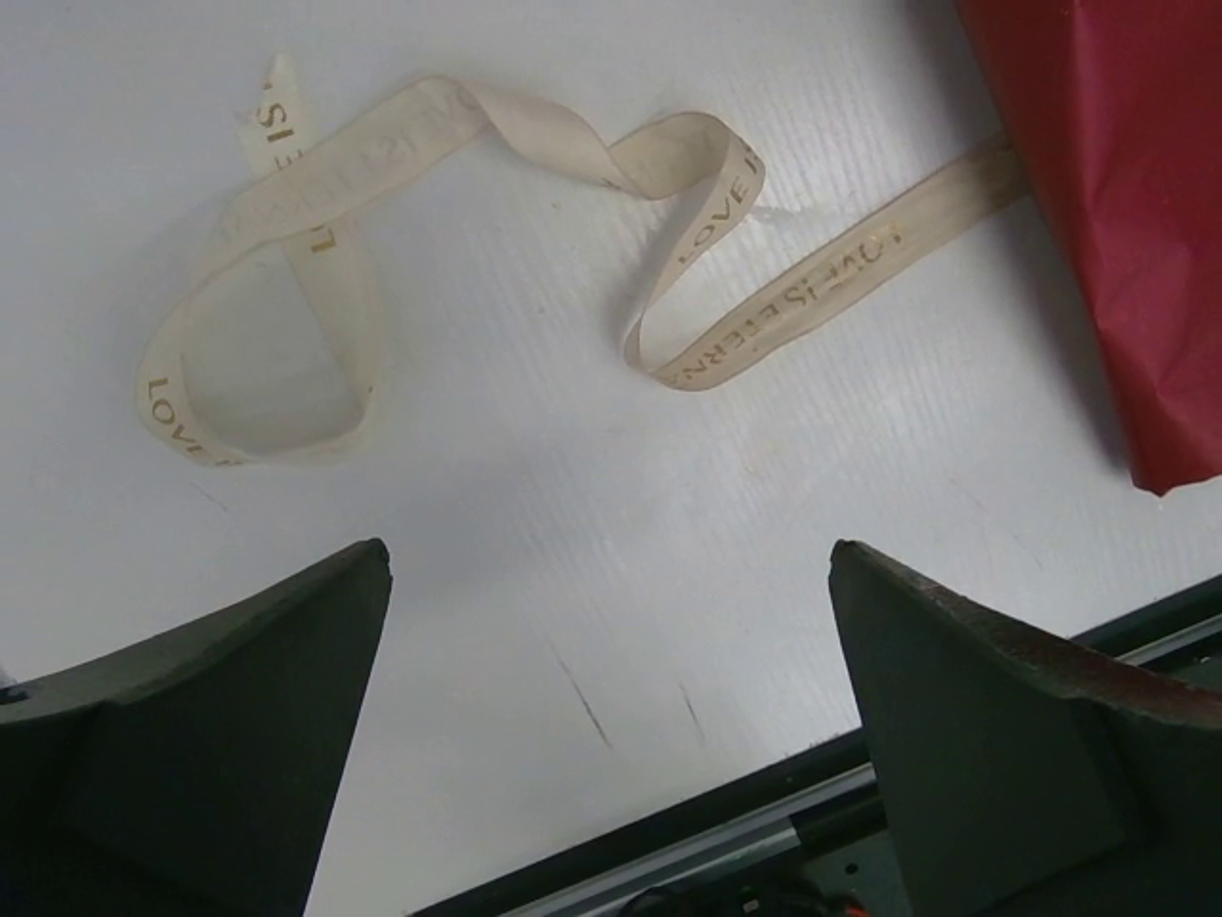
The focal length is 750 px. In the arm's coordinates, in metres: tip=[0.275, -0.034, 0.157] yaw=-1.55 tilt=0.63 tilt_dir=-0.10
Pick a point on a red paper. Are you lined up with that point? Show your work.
Red paper: at (1104, 85)
Where the gripper would land if lowered straight down: (580, 420)
Offset right in the image ≈ 0.158 m
Offset up in the image ≈ 0.110 m
Image right, in the arm's axes = (cos(yaw), sin(yaw)) = (cos(-1.55), sin(-1.55)) = (0.021, -1.000)
Image up, in the arm's axes = (-sin(yaw), cos(yaw)) = (1.000, 0.021)
Move = offset right · image right + offset up · image up = 0.158 · (0.021, -1.000) + 0.110 · (1.000, 0.021) = (0.113, -0.156) m
Goal = tip + move = (0.275, -0.034) + (0.113, -0.156) = (0.388, -0.190) m
Length of the move = √(0.113² + (-0.156)²) = 0.193 m
Lined up (within 0.02 m)? 0.193 ≥ 0.02, so no
